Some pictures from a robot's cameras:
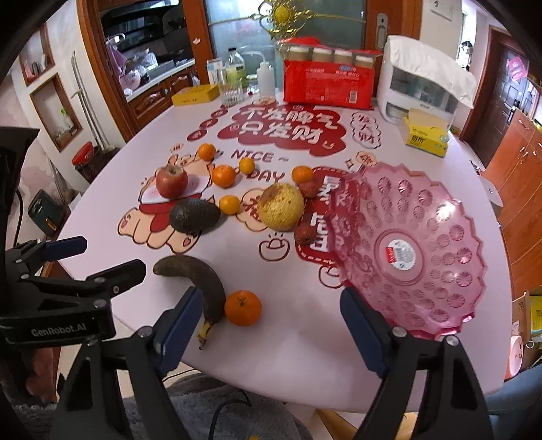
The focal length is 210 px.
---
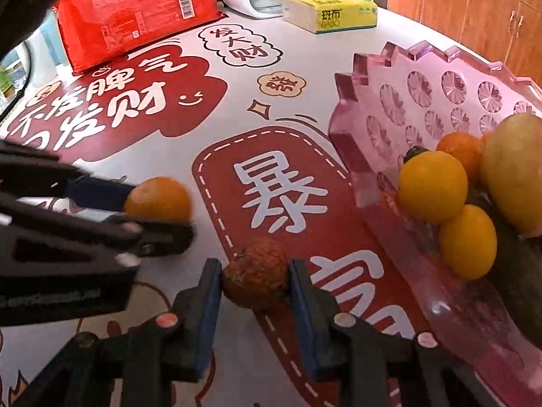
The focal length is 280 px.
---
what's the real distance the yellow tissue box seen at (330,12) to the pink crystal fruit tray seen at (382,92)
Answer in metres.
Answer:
0.277m.
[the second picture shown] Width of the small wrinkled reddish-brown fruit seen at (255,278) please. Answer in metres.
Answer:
0.027m.
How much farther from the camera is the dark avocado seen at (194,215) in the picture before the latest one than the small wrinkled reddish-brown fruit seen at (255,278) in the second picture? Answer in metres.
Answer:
0.184m.
